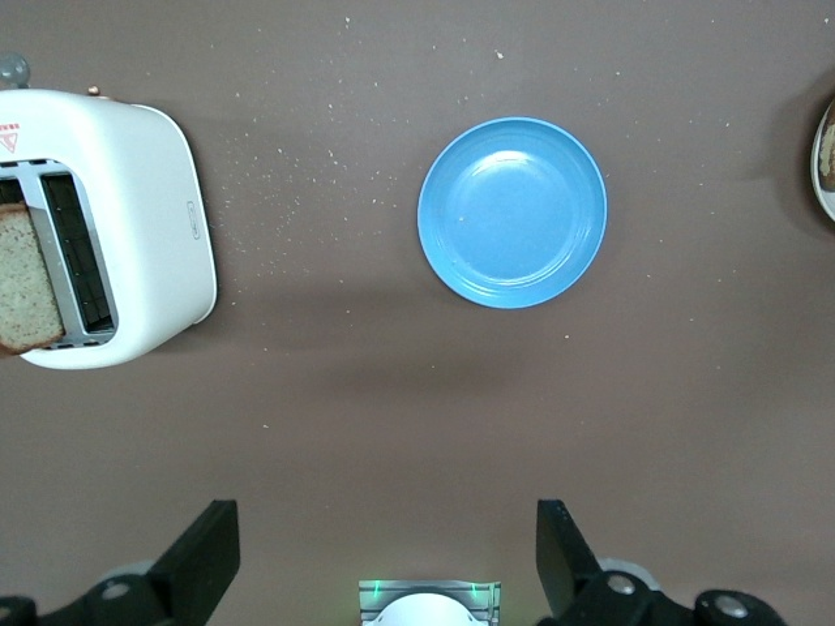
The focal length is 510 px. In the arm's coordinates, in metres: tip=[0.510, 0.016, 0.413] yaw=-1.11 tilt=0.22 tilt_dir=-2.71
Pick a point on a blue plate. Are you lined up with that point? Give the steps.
Blue plate: pixel (510, 213)
Where the gripper would land: (414, 258)
Gap right in the image ~ 0.105 m
Gap up in the image ~ 0.049 m
Image right, in the arm's axes = (cos(yaw), sin(yaw)) = (cos(-1.11), sin(-1.11)) = (0.445, -0.896)
Image up, in the arm's axes = (-sin(yaw), cos(yaw)) = (0.896, 0.445)
Move = gap right * image right + gap up * image up = 0.105 * (0.445, -0.896) + 0.049 * (0.896, 0.445) = (0.091, -0.072) m
Target = tip + move = (0.510, 0.016) + (0.091, -0.072) = (0.601, -0.056) m
Distance to move = sqrt(0.091**2 + (-0.072)**2) = 0.116 m
Lined up (within 0.02 m)? 0.116 >= 0.02, so no
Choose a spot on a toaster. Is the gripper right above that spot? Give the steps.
Toaster: pixel (125, 223)
Where the gripper would land: (414, 258)
Gap right in the image ~ -0.224 m
Gap up in the image ~ 0.063 m
Image right, in the arm's axes = (cos(yaw), sin(yaw)) = (cos(-1.11), sin(-1.11)) = (0.445, -0.896)
Image up, in the arm's axes = (-sin(yaw), cos(yaw)) = (0.896, 0.445)
Move = gap right * image right + gap up * image up = -0.224 * (0.445, -0.896) + 0.063 * (0.896, 0.445) = (-0.043, 0.229) m
Target = tip + move = (0.510, 0.016) + (-0.043, 0.229) = (0.467, 0.245) m
Distance to move = sqrt((-0.043)**2 + 0.229**2) = 0.233 m
Lined up (within 0.02 m)? 0.233 >= 0.02, so no
